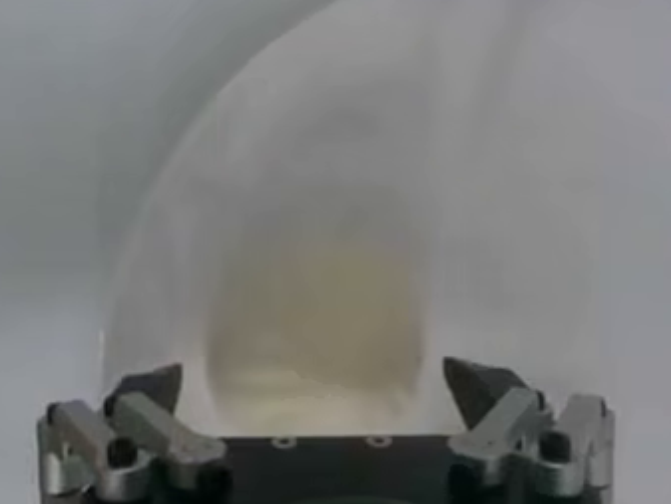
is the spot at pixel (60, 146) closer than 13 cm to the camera no
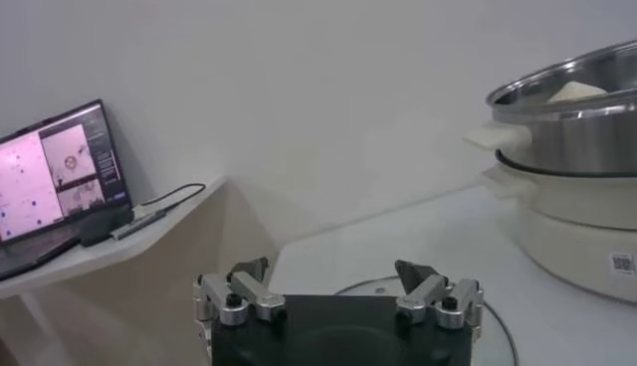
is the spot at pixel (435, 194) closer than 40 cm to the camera no
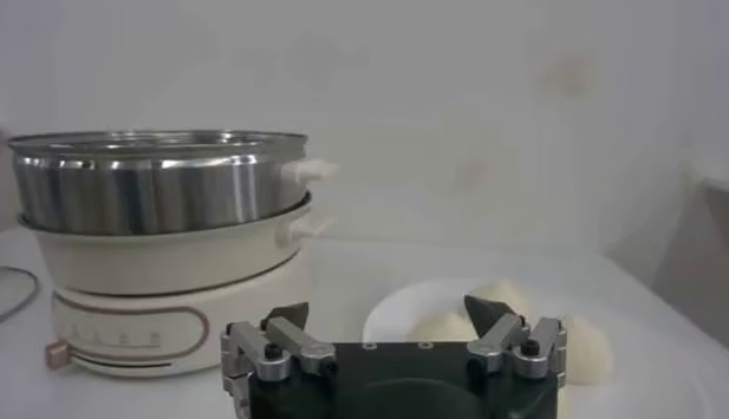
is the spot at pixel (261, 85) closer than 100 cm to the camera yes
